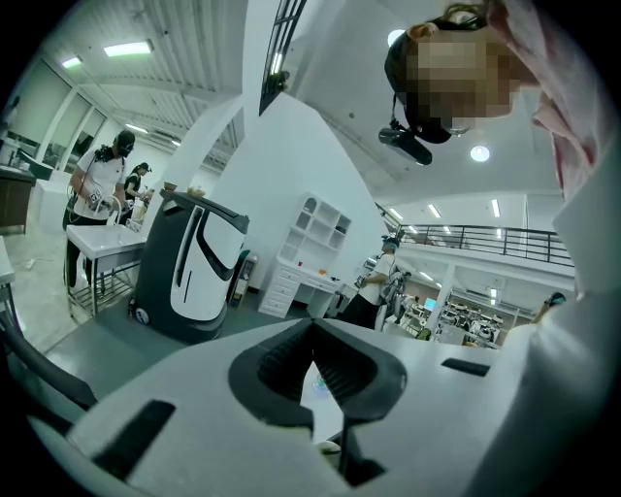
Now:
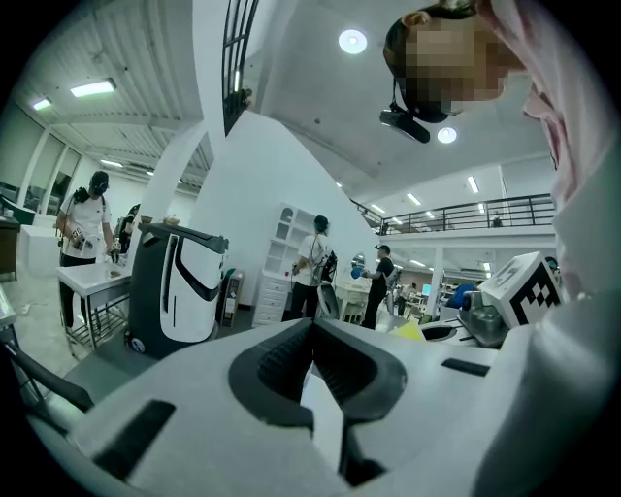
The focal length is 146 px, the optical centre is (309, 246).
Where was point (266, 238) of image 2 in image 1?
[286, 225]
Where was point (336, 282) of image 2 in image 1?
[345, 281]
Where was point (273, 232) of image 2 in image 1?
[293, 220]
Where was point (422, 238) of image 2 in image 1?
[436, 252]
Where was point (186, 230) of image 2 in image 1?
[213, 204]
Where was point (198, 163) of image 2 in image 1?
[226, 139]
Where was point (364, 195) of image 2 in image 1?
[385, 198]
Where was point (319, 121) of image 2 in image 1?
[353, 116]
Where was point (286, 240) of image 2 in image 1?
[305, 230]
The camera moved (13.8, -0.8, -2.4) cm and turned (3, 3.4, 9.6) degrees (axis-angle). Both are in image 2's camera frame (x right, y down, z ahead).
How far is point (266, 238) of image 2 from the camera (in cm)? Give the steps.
In image 1: (286, 225)
Lens distortion: small
Without the rotation = (286, 225) rotated by (-3, -3.4, -9.6) degrees = (275, 237)
Parallax in x = 275 - 266 = 9 px, too small to triangulate
Estimated depth ≈ 232.9 cm
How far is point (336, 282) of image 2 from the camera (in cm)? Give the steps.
In image 1: (345, 281)
Lens distortion: small
Without the rotation = (345, 281) rotated by (-3, -3.4, -9.6) degrees = (342, 283)
Parallax in x = 342 - 336 = 6 px, too small to triangulate
Estimated depth ≈ 289.0 cm
